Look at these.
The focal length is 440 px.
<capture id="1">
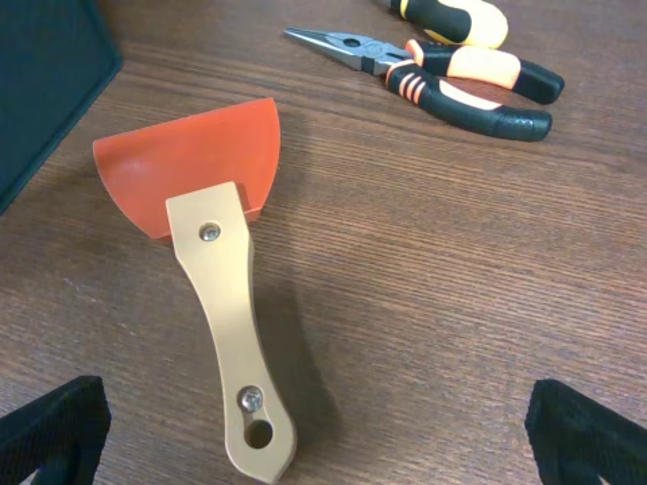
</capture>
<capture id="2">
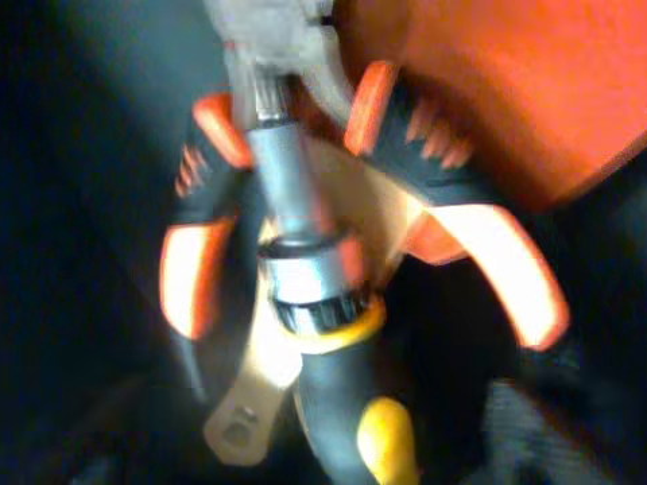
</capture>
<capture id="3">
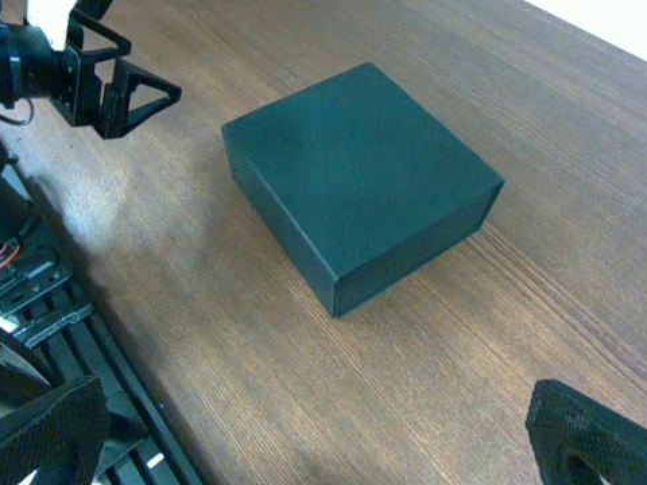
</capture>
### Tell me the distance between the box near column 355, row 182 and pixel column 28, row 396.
11.0 inches.

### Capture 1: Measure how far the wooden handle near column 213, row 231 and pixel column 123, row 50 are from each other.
6.5 inches.

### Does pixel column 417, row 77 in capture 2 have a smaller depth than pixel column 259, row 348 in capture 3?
Yes.

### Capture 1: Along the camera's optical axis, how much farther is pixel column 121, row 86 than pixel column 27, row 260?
2.2 inches.

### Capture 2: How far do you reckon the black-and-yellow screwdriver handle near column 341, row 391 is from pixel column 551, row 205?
2.5 inches.

